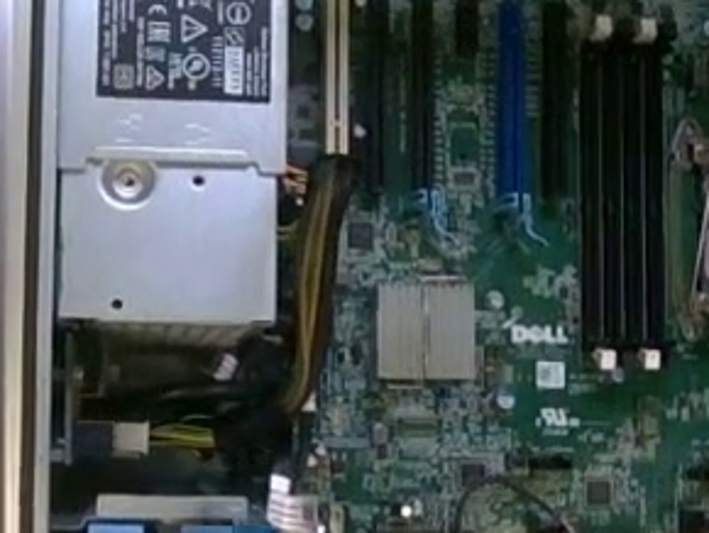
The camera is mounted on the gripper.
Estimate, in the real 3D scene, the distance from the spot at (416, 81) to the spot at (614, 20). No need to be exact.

0.10 metres or so.

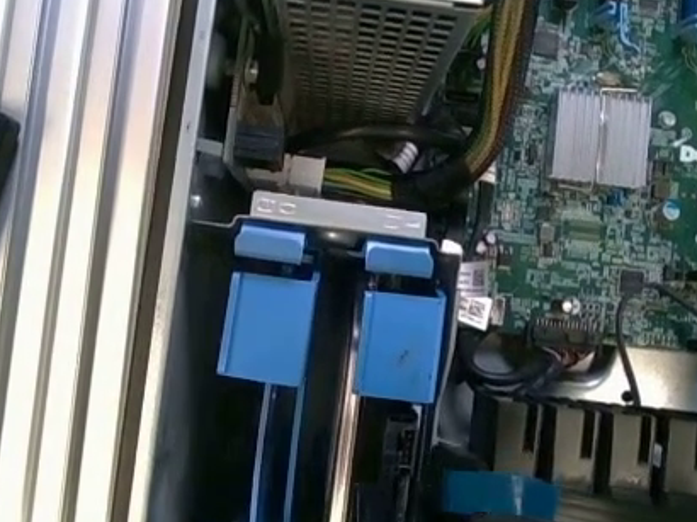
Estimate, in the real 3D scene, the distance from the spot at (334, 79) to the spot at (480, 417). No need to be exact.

0.13 metres or so.

